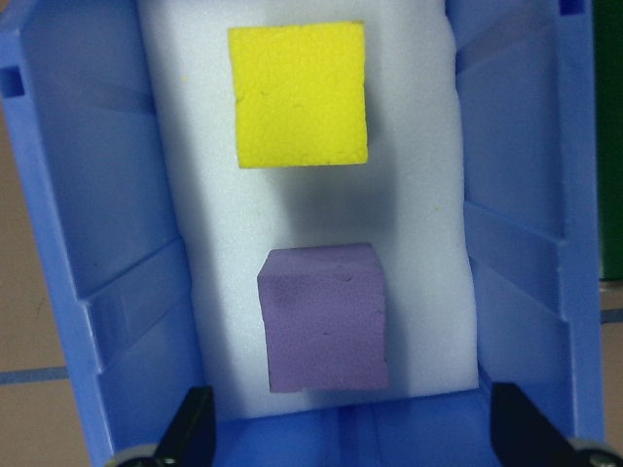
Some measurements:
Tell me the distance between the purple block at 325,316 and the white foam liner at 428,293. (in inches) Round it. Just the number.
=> 3
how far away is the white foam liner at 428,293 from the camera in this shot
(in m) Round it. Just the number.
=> 0.27
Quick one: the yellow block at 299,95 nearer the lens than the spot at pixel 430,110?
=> yep
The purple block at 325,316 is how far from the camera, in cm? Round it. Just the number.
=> 22
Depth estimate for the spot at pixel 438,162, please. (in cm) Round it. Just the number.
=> 26
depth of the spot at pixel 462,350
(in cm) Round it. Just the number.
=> 28
